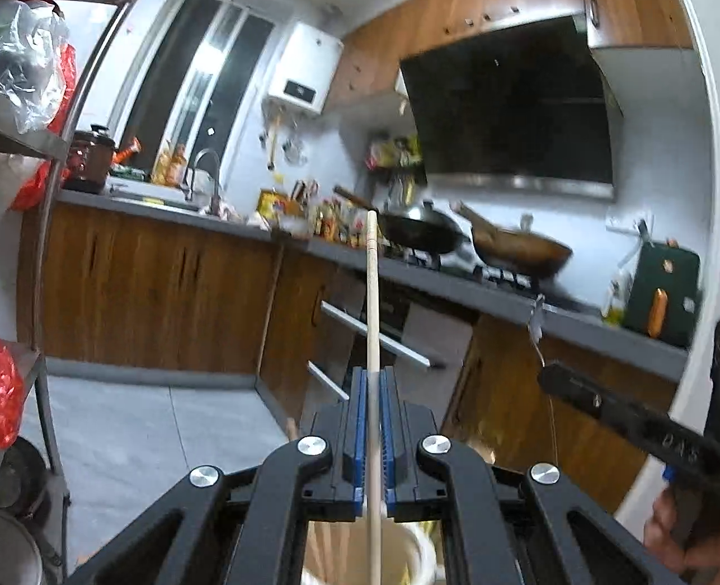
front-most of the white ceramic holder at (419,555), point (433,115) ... The white ceramic holder at (419,555).
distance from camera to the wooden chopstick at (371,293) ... 15.0 cm.
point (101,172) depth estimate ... 111.9 cm.
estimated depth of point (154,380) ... 131.7 cm.
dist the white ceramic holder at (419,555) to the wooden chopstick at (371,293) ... 14.9 cm.
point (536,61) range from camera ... 83.3 cm.
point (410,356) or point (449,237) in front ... Point (410,356).
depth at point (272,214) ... 182.0 cm.
